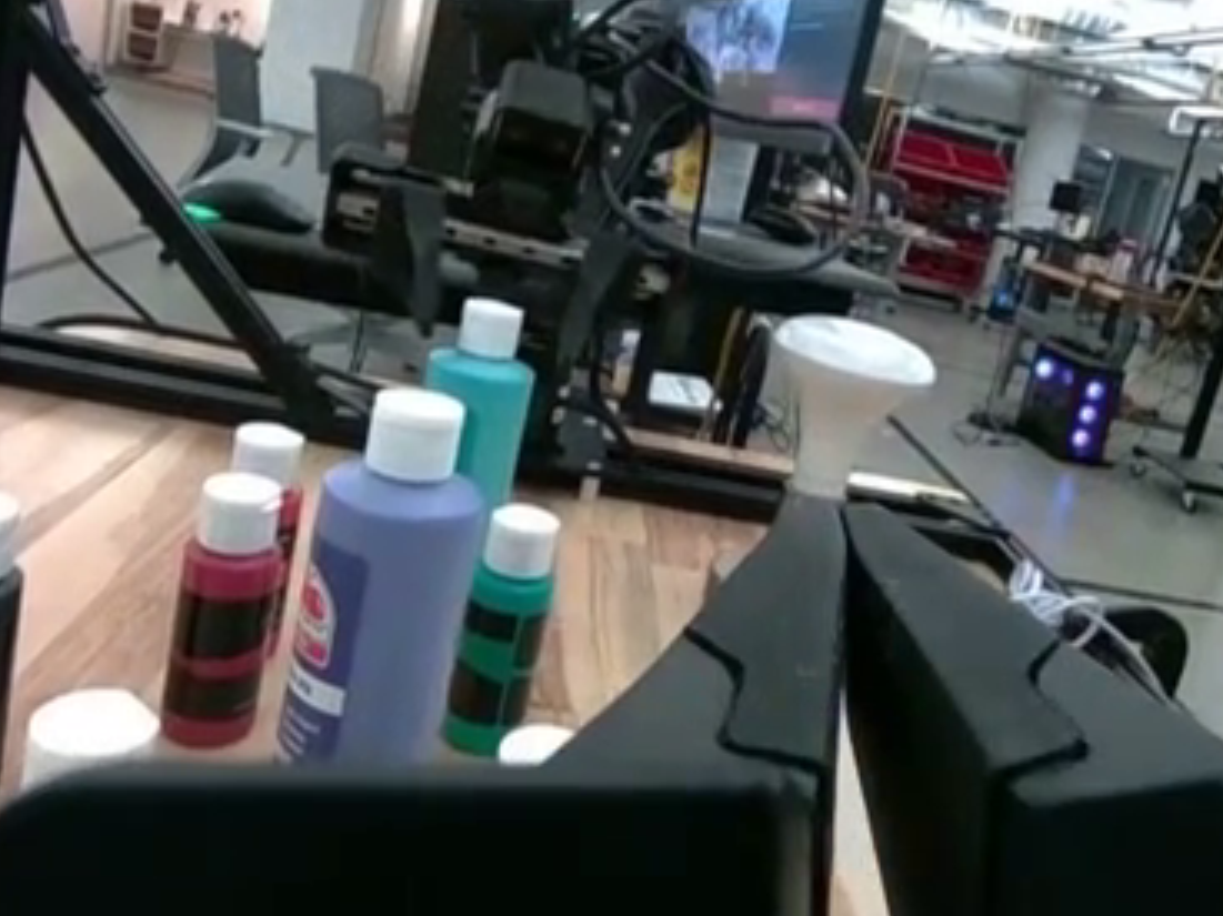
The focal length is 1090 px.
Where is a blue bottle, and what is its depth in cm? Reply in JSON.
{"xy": [401, 511], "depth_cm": 32.0}
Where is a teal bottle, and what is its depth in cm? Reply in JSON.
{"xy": [514, 584], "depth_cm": 42.8}
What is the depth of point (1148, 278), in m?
4.887
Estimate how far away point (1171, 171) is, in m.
5.035
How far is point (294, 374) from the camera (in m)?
0.724
